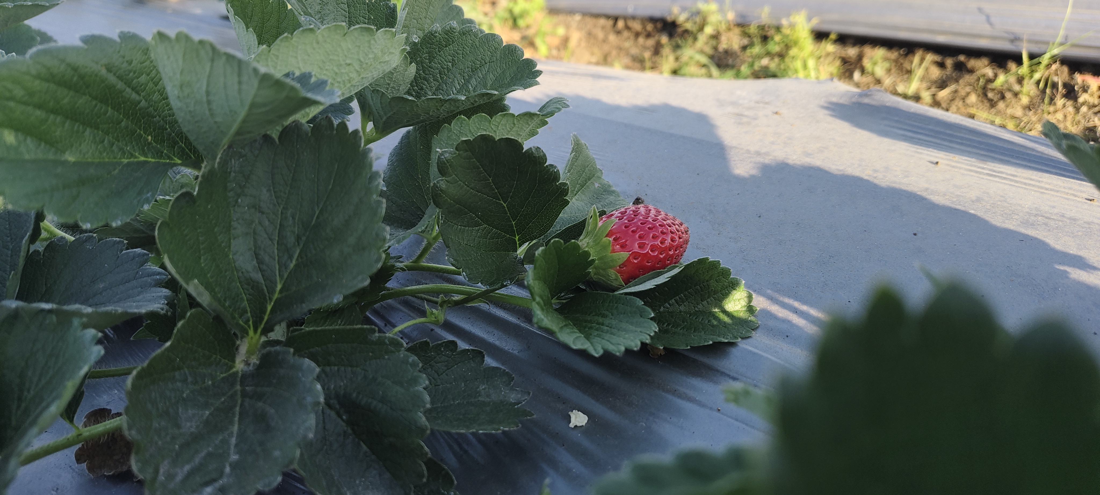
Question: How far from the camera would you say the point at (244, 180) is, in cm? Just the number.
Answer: 22.0

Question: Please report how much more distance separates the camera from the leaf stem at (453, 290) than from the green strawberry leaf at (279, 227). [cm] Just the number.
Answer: 6.5

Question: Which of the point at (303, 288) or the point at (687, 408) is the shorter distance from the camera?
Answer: point at (303, 288)

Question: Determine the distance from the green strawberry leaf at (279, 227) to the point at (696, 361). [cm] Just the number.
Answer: 17.0

